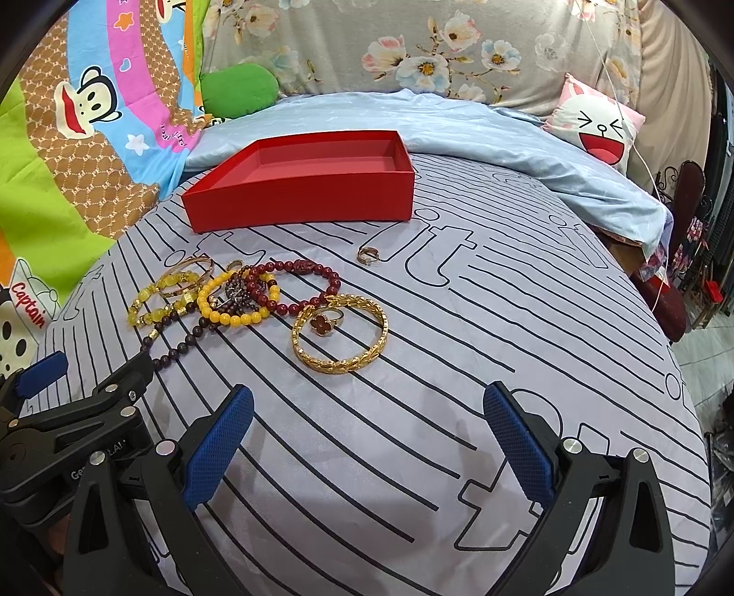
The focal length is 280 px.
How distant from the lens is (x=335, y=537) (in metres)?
0.09

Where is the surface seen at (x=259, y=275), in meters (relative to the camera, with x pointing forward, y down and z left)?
(0.206, -0.025, 0.083)

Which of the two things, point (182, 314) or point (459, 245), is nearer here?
point (182, 314)

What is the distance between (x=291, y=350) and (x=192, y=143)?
0.62 metres

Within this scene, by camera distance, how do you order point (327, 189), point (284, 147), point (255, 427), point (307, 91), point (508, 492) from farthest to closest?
point (307, 91) → point (284, 147) → point (327, 189) → point (255, 427) → point (508, 492)

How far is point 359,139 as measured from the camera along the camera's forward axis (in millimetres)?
402

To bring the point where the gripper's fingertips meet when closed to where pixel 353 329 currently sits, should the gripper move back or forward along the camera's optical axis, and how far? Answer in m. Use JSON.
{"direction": "forward", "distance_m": 0.050}

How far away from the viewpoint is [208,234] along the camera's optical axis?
26.8cm

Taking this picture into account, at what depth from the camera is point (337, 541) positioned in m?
0.09

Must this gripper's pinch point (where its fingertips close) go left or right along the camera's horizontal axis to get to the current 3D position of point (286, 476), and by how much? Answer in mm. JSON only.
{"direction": "left", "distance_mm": 40}

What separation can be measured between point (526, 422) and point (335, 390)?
10.1 centimetres

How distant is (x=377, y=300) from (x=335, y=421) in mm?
89

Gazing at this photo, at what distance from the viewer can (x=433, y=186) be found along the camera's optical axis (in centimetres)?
33.5

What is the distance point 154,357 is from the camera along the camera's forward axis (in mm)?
160

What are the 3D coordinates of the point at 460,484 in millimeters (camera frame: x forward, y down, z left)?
(109, 81, -43)

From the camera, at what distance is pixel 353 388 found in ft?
0.49

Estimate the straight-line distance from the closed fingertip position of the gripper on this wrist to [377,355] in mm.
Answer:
36

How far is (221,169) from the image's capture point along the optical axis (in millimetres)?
309

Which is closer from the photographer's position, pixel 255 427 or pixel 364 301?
pixel 255 427

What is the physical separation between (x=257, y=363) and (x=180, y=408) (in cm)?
5.8

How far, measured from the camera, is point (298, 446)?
0.413ft

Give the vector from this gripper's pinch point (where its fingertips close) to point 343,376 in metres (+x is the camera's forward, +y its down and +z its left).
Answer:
(0.027, 0.001, 0.015)

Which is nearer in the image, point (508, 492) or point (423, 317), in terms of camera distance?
point (508, 492)

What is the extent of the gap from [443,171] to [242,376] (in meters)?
0.38

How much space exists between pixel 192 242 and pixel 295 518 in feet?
0.92

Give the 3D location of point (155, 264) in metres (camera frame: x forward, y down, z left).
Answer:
(0.237, -0.047, 0.226)

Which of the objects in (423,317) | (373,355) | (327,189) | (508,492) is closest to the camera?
(508,492)
